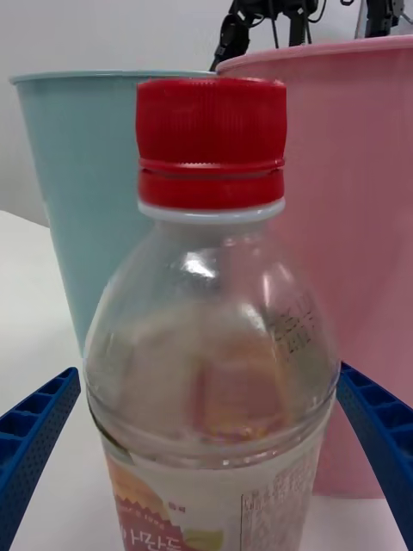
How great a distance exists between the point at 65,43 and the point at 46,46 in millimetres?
79

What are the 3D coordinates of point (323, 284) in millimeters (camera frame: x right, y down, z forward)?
(49, 3, 138)

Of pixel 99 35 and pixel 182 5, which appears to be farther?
pixel 182 5

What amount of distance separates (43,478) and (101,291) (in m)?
0.121

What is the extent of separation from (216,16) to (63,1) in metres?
0.907

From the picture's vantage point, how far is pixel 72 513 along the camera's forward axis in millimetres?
186

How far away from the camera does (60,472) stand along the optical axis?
208 millimetres

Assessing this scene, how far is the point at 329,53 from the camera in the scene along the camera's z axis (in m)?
0.104

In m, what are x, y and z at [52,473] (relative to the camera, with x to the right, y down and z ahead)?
(-0.094, 0.121, 0.207)

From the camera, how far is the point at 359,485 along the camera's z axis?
18.6 centimetres

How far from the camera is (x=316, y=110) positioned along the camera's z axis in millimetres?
113

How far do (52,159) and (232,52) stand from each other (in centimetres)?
72.6

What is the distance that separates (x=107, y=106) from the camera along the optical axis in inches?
7.01

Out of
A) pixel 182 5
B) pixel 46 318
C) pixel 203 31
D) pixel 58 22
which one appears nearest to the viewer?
pixel 46 318

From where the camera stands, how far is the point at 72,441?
227mm

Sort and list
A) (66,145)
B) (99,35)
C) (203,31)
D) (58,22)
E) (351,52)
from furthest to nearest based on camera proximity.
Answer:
(203,31) → (99,35) → (58,22) → (66,145) → (351,52)

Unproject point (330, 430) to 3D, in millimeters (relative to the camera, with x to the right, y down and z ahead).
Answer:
(65, 77, 170)

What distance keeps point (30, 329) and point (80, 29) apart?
141.1 centimetres

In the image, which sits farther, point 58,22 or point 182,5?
point 182,5

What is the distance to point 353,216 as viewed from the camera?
0.122m

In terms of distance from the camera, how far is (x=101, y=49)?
1.368 m

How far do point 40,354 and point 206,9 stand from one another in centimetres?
203.5

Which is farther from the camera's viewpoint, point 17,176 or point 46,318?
point 17,176
